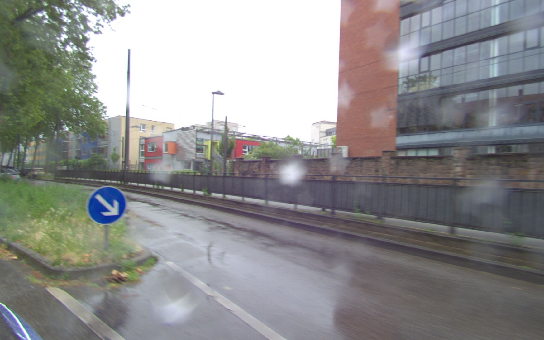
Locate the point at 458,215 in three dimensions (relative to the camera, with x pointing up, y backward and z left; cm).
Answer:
(-82, -573, -342)

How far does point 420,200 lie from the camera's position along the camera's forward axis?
6.10 metres

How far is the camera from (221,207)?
9.75m

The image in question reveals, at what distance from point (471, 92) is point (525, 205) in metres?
22.2

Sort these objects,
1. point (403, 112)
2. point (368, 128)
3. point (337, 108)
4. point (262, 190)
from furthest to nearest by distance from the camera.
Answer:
point (337, 108)
point (368, 128)
point (403, 112)
point (262, 190)

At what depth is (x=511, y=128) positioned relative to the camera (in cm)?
1882

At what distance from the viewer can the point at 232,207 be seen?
9746mm

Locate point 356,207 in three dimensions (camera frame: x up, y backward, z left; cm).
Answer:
(-86, -727, -198)

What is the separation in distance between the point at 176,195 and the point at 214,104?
165 inches

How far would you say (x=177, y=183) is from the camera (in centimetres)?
1694

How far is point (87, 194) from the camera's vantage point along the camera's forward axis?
9329 mm

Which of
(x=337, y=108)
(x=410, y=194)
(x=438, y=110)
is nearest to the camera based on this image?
(x=410, y=194)

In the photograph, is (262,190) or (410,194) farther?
(262,190)

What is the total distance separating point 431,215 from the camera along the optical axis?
19.8ft

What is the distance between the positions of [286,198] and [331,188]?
186 cm

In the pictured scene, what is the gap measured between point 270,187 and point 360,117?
61.5 ft

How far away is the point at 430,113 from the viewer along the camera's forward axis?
2220cm

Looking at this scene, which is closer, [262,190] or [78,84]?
[78,84]

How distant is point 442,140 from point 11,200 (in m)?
22.9

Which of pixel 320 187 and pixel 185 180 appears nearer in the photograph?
pixel 320 187

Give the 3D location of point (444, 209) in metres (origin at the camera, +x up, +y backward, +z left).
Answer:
(-0.72, -5.79, -3.19)

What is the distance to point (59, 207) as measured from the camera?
7116 mm

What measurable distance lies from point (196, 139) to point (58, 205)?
3547 centimetres
